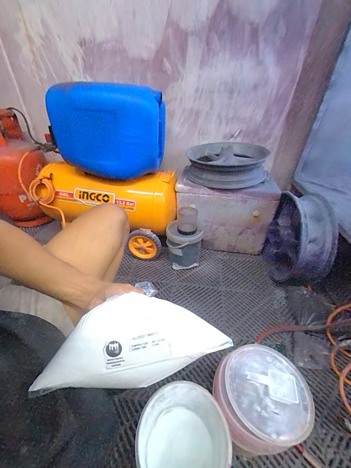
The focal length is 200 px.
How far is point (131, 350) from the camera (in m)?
0.22
